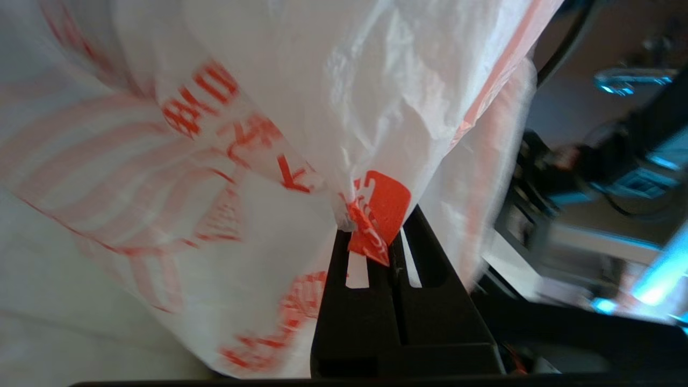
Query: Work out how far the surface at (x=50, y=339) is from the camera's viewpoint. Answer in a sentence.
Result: The camera's distance to the surface at (x=50, y=339) comes out to 0.462 metres.
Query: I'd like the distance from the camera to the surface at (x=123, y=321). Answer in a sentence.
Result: From the viewpoint of this photo, the surface at (x=123, y=321) is 0.537 metres away.
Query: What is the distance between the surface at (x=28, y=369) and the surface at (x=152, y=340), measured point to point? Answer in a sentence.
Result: The real-world distance between the surface at (x=28, y=369) and the surface at (x=152, y=340) is approximately 0.160 metres.
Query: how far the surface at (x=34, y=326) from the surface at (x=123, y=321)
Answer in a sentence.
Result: The surface at (x=123, y=321) lies at a distance from the surface at (x=34, y=326) of about 0.110 metres.
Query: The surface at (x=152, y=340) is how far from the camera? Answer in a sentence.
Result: The distance from the camera to the surface at (x=152, y=340) is 0.584 metres.
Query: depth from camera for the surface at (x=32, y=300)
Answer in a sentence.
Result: Relative to the camera, the surface at (x=32, y=300) sits at a depth of 0.436 metres.
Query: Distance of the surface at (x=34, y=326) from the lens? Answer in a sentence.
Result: The depth of the surface at (x=34, y=326) is 0.445 metres.
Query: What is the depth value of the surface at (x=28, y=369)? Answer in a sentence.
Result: The camera is separated from the surface at (x=28, y=369) by 0.450 metres.
